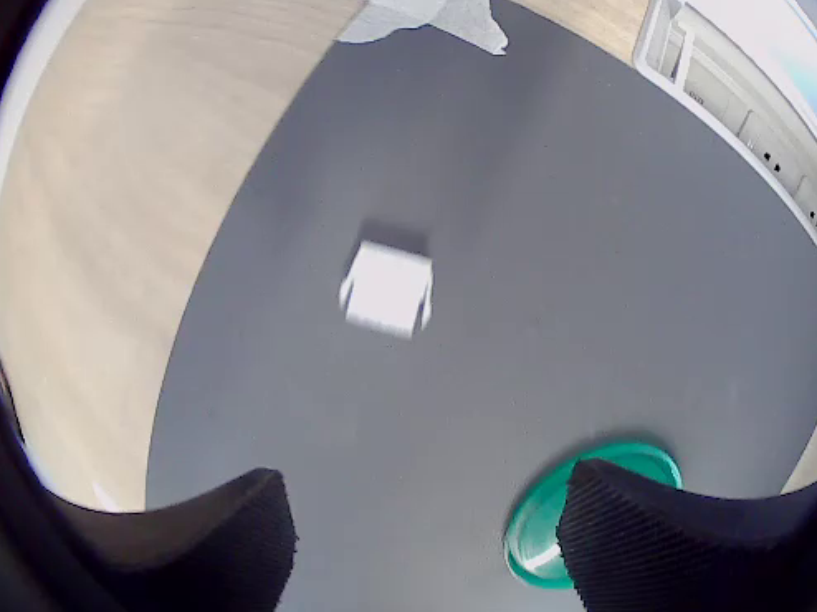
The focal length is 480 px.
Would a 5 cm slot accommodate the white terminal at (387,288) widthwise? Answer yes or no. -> Yes
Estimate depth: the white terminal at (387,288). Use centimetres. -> 15.8
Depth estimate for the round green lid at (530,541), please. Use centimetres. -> 15.2
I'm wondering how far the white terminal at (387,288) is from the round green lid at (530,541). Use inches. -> 4.9
